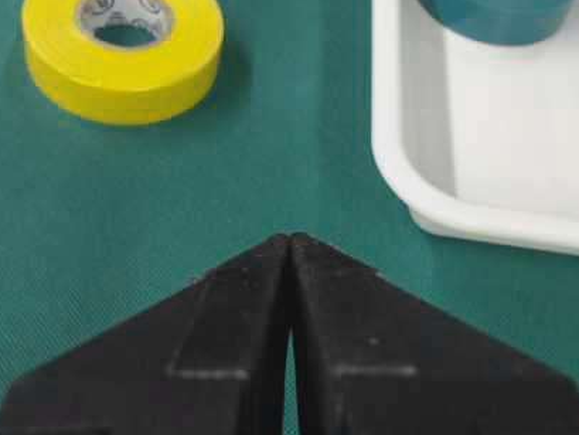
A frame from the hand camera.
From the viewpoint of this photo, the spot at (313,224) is 0.318 m away.
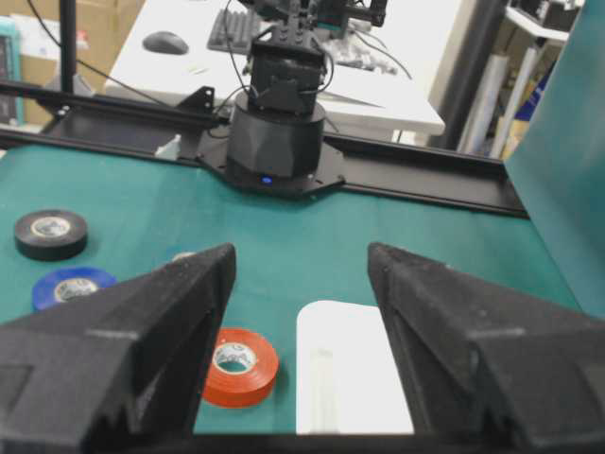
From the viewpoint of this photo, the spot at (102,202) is 0.683 m away.
